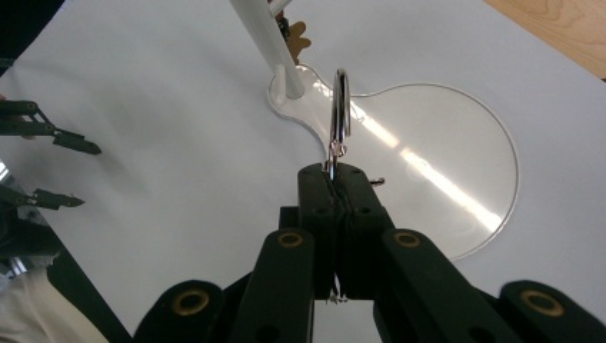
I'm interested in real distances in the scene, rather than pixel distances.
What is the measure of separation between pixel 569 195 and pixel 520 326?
294 millimetres

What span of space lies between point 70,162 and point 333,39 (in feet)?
1.124

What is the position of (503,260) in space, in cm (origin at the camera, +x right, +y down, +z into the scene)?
(17.9, 8.0, 27.5)

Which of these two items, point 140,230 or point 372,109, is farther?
point 140,230

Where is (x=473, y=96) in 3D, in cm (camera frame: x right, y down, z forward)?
(16.4, -7.1, 29.5)

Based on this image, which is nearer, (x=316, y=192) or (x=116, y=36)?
(x=316, y=192)

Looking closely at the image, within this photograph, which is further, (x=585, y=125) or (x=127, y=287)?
(x=127, y=287)

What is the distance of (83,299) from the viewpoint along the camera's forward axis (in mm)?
418

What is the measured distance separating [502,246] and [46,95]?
543 mm

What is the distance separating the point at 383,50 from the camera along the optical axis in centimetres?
31.9

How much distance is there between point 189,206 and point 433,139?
10.28 inches

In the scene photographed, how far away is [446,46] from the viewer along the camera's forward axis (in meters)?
0.307

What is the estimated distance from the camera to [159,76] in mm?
364

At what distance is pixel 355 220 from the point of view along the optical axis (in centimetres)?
8.1

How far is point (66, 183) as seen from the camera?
0.371 metres

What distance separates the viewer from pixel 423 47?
12.25 inches

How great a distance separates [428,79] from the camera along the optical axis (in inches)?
12.08

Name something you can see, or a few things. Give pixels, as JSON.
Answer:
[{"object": "key ring", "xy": [340, 107]}]
